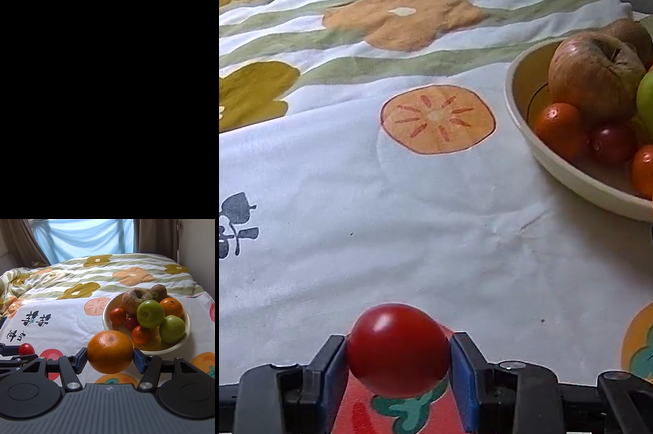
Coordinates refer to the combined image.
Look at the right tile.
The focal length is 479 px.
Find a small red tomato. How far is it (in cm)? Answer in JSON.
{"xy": [397, 349], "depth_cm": 13.5}
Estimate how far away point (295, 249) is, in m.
0.272
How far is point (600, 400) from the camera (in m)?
0.092
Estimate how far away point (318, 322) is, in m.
0.242
